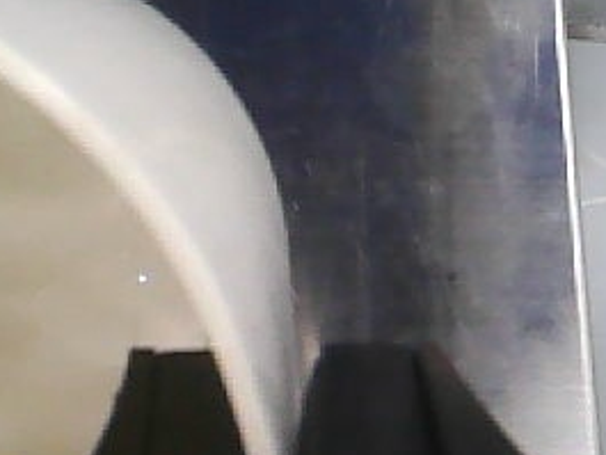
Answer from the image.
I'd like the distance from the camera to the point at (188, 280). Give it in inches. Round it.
4 inches

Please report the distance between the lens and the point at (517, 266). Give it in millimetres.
286 millimetres

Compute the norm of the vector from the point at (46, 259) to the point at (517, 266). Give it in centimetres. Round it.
14 centimetres

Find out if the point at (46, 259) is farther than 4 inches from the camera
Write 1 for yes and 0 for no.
1

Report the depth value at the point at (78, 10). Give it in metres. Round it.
0.12 metres

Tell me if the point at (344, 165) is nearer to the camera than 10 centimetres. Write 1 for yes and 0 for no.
0

